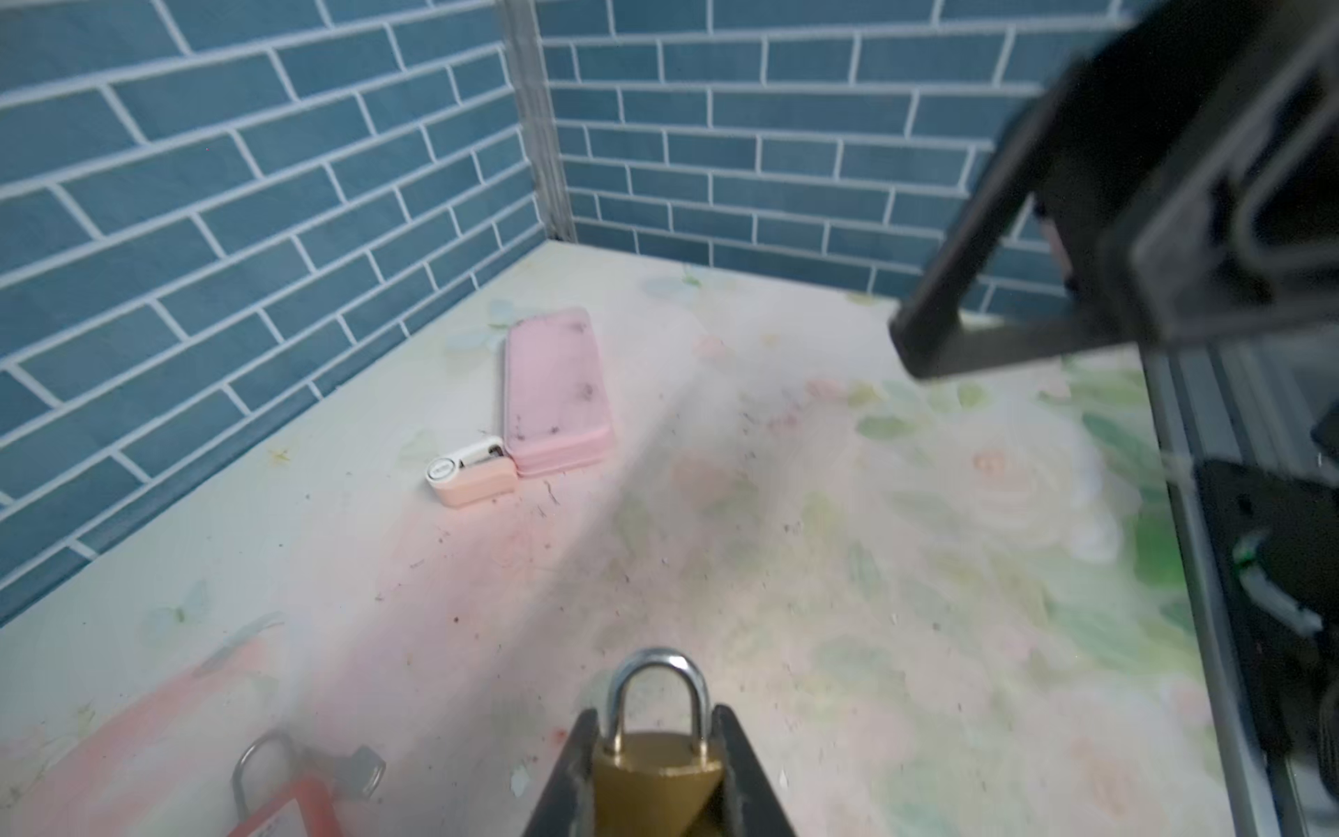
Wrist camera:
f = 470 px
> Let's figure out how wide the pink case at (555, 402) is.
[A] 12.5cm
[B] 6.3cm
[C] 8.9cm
[C] 8.9cm
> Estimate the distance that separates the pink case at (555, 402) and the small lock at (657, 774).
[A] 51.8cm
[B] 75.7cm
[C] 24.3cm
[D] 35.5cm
[D] 35.5cm
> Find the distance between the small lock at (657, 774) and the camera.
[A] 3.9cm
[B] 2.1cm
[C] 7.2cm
[C] 7.2cm
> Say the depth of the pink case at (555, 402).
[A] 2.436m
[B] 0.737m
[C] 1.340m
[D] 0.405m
[D] 0.405m
